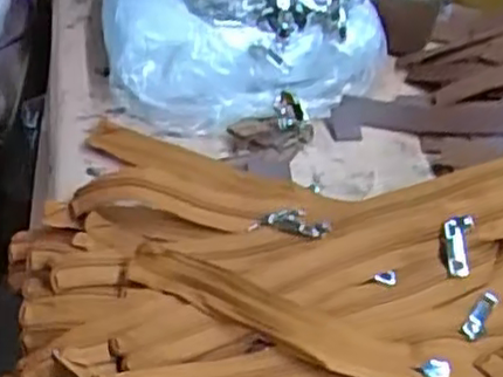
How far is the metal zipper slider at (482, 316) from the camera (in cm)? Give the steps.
Edge pixels: (493, 293), (466, 339)
Physical size ~ 3.1 cm
Apparent size = sqrt((493 - 466)**2 + (339 - 293)**2) = 53 px
Focal length ~ 770 px
Distance from the camera = focal length * physical size / apparent size = 770 * 3.1 / 53 = 45.0 cm
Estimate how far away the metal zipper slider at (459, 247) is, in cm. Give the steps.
Edge pixels: (459, 216), (454, 278)
Physical size ~ 3.7 cm
Apparent size = sqrt((459 - 454)**2 + (278 - 216)**2) = 62 px
Distance from the camera = focal length * physical size / apparent size = 770 * 3.7 / 62 = 46.0 cm
